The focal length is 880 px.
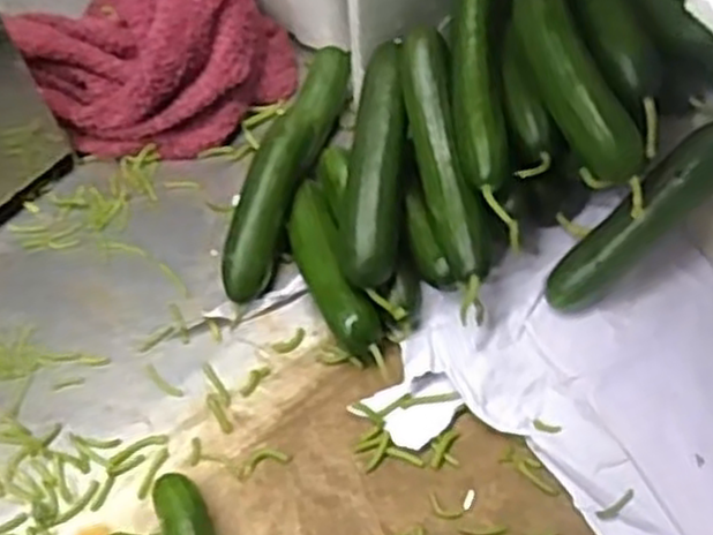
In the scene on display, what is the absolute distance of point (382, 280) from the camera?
0.519m

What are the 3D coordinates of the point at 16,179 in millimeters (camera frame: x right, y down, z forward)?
(-230, -57, 627)

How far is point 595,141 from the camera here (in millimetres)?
462

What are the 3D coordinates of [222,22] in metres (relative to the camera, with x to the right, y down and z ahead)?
(-0.086, -0.158, 0.608)

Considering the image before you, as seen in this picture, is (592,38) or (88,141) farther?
(88,141)

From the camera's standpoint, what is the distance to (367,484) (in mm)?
492

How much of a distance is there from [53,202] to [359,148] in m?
0.223

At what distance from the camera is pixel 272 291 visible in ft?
1.853

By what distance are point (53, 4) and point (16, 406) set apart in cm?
34.8

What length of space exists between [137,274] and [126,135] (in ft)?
0.335

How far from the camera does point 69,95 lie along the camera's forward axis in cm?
60.7

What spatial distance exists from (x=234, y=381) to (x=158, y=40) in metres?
0.223

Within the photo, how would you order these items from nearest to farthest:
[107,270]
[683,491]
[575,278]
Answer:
[683,491] → [575,278] → [107,270]

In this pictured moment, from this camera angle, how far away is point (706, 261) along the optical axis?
53.0cm

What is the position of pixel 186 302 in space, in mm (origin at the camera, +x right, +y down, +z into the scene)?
(-107, 24, 568)

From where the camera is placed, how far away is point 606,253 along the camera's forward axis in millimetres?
487

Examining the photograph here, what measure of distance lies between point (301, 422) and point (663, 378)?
0.693 ft

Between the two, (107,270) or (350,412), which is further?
(107,270)

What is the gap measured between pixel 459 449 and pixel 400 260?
119 millimetres

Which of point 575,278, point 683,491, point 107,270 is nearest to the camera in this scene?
point 683,491

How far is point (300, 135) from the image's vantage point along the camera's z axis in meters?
0.569

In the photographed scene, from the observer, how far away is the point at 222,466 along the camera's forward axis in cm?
50.2

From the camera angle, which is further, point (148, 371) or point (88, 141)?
point (88, 141)
